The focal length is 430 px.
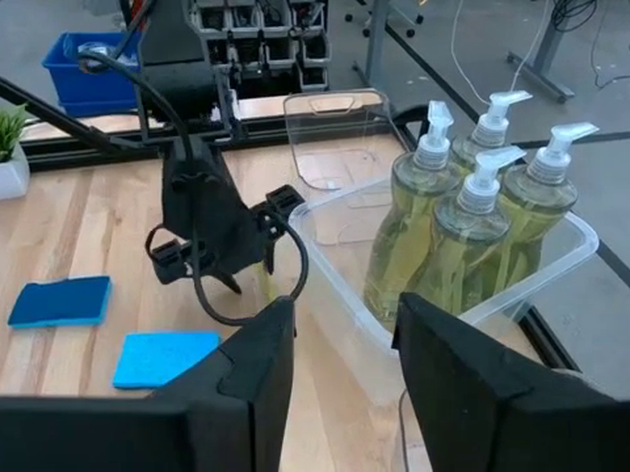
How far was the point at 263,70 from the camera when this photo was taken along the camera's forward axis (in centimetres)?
233.3

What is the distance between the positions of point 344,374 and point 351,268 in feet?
0.502

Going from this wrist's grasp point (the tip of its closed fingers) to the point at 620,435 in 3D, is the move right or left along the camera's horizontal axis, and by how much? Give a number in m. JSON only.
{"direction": "right", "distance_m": 0.022}

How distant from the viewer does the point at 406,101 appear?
2.719 metres

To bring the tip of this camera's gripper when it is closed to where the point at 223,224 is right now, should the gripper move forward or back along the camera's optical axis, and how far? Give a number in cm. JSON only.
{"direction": "forward", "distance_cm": 26.4}

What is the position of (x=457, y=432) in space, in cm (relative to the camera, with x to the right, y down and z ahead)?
(2.5, 3.4, 7.3)

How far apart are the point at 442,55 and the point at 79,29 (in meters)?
2.961

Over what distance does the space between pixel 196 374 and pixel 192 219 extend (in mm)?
308

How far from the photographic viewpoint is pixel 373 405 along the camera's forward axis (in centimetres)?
43.4

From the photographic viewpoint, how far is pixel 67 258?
56.0 centimetres

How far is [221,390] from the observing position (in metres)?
0.059

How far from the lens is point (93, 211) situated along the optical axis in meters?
0.631

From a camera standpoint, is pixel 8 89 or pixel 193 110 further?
pixel 8 89

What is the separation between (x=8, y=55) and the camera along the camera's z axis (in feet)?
9.850

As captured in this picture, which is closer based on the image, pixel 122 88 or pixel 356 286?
pixel 356 286

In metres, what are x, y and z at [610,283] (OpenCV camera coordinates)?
(1.165, 0.189, 1.688)

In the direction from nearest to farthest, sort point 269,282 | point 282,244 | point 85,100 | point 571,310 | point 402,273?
1. point 402,273
2. point 269,282
3. point 282,244
4. point 571,310
5. point 85,100

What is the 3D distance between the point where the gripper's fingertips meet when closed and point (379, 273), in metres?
0.364

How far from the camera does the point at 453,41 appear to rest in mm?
3482

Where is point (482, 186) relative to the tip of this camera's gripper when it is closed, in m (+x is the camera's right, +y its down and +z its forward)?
(0.121, -0.057, 0.218)

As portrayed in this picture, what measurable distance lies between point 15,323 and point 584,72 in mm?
3734

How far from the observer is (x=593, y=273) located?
1.725 metres

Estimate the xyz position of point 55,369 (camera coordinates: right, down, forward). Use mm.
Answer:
(-283, 145, 447)

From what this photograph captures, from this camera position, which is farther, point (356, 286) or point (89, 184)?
point (89, 184)

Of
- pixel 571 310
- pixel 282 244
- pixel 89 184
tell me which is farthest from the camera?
pixel 571 310

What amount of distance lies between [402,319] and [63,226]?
64.0 cm

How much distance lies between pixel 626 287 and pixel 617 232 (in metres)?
0.345
